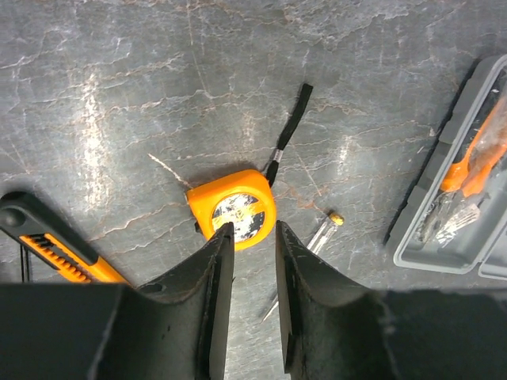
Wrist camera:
Query: How far ahead of the fingertips, in the direction they point, is the orange utility knife seen at (27, 219)?
Result: Looks like 2.9 centimeters.
Query: How far are the gripper fingertips from the tape measure seen at (238, 198)?
Result: Something like 7.7 centimeters.
Query: Tell me which way, left or right, the TCP should go for the orange utility knife seen at (27, 219).
Result: Left, judging by the image.
